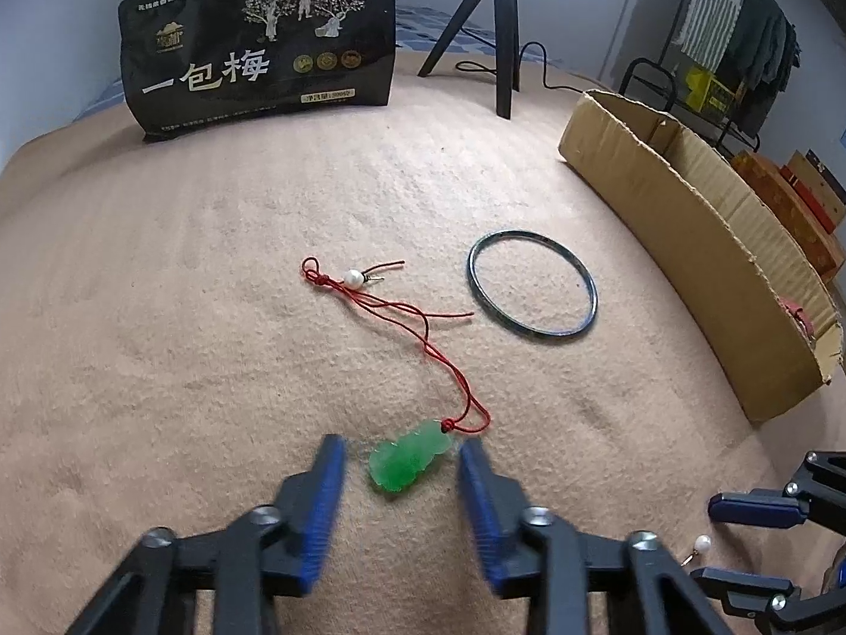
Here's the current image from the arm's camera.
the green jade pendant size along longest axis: 1.2 in
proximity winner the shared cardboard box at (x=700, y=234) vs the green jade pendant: the green jade pendant
